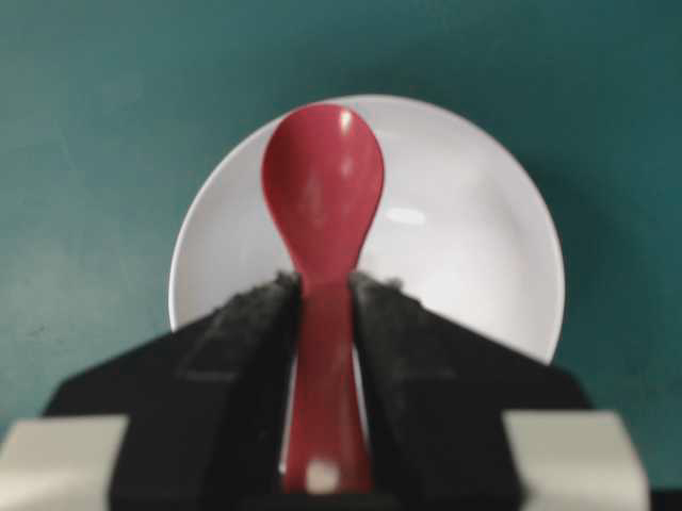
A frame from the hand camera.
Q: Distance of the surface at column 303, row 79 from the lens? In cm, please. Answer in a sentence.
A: Measured from the camera, the surface at column 303, row 79 is 35.8cm away.
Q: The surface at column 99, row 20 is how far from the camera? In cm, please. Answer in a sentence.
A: The surface at column 99, row 20 is at a depth of 38.7cm.
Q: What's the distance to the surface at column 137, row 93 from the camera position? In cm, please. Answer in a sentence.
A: From the lens, the surface at column 137, row 93 is about 37.5cm away.
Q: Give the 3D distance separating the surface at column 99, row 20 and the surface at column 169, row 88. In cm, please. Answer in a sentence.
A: As the crow flies, the surface at column 99, row 20 to the surface at column 169, row 88 is 6.2cm.
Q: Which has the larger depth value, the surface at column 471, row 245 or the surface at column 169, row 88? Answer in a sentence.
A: Ranking the surface at column 471, row 245 and the surface at column 169, row 88 by depth, the farther comes out as the surface at column 169, row 88.
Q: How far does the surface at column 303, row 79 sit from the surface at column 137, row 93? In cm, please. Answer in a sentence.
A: The actual distance between the surface at column 137, row 93 and the surface at column 303, row 79 is close to 9.2cm.
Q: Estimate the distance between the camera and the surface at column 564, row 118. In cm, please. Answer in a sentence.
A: The distance from the camera to the surface at column 564, row 118 comes out to 32.9cm.
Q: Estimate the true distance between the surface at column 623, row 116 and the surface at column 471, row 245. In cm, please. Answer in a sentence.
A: The distance from the surface at column 623, row 116 to the surface at column 471, row 245 is 9.9cm.
